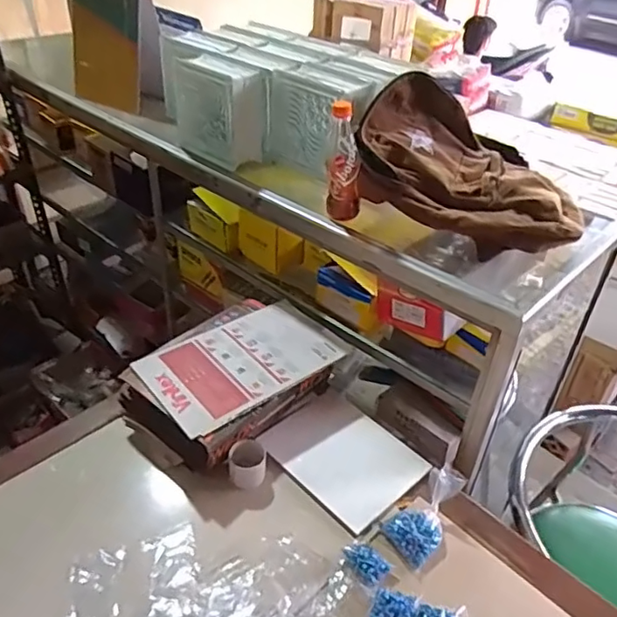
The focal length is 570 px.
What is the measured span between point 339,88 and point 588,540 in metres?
1.073

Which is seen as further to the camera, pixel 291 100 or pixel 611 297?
pixel 611 297

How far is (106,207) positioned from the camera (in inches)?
90.96

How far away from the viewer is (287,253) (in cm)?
129.3

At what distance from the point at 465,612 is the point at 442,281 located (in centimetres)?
47.3

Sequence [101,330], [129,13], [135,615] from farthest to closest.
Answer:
[101,330], [129,13], [135,615]

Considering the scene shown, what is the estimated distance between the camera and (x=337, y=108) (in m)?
0.913

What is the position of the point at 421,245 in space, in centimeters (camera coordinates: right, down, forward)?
(22.3, -12.5, 112.5)

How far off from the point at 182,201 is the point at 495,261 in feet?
2.662

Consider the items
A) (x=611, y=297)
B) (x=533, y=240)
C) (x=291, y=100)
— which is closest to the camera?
(x=533, y=240)

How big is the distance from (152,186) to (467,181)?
0.854 metres

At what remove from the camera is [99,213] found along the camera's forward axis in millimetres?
2331

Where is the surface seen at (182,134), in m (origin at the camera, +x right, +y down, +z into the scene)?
(-0.275, -0.380, 1.244)

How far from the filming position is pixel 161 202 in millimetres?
1513

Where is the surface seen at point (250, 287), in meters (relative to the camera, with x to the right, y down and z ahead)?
(-0.150, -0.055, 1.472)

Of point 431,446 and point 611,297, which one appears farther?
point 611,297

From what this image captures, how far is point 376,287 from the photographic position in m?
1.121

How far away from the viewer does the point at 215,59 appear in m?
1.172

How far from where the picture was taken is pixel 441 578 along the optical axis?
2.727ft

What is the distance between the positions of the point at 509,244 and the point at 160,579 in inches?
28.87

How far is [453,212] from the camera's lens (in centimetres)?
94.0

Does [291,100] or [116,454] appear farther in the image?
[291,100]

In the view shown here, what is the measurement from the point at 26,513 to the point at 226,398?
37.8 cm
